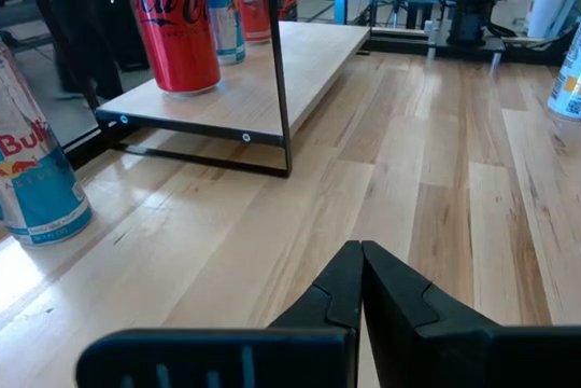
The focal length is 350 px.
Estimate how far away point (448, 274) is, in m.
0.235
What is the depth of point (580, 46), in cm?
39.3
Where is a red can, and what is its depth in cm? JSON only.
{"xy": [173, 19], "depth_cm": 31.0}
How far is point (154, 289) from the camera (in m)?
0.225
